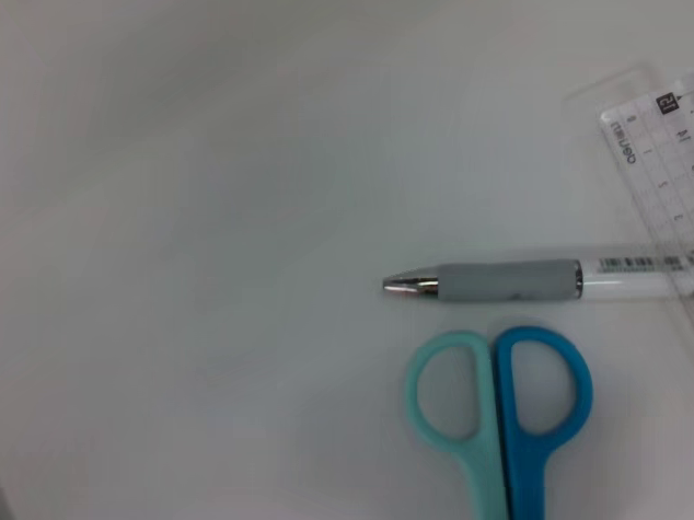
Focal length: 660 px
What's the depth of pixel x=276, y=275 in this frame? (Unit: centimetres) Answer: About 20.4 cm from the camera.
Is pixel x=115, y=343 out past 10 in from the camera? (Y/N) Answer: N
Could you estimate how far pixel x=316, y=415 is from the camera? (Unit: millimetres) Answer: About 195 mm from the camera.
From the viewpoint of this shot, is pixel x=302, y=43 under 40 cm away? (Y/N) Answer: Y
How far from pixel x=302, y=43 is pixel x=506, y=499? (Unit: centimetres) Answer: ~15.1 cm
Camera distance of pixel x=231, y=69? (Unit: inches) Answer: Its depth is about 8.5 in.
